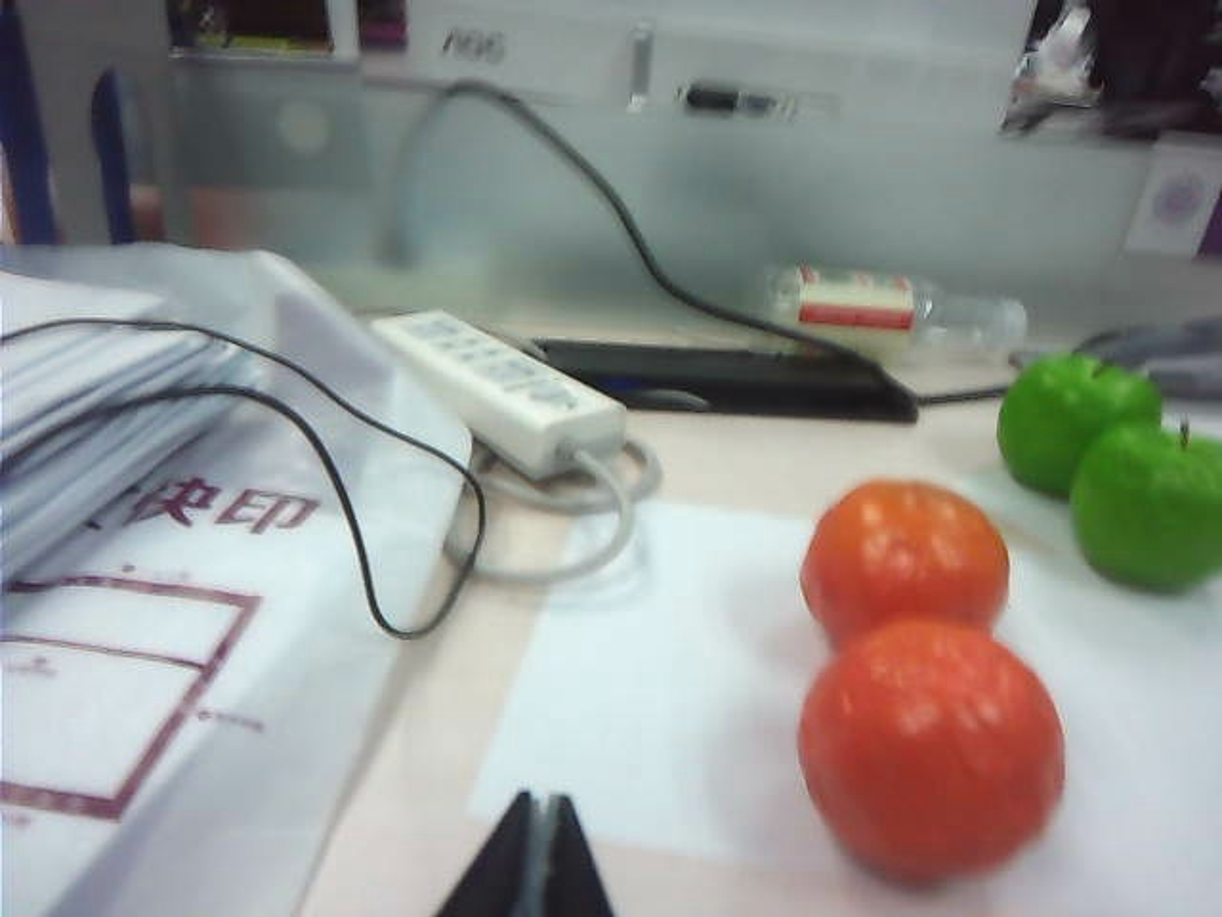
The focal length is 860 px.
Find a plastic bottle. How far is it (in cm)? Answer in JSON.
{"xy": [888, 316], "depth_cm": 61.6}
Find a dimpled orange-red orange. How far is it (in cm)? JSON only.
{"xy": [930, 746], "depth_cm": 23.3}
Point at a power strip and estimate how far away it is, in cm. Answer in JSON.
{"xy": [524, 409], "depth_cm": 44.3}
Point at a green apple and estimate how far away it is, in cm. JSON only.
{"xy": [1066, 396], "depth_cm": 46.0}
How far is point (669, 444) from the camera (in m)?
0.517
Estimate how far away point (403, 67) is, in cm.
81.9
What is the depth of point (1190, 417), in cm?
60.6
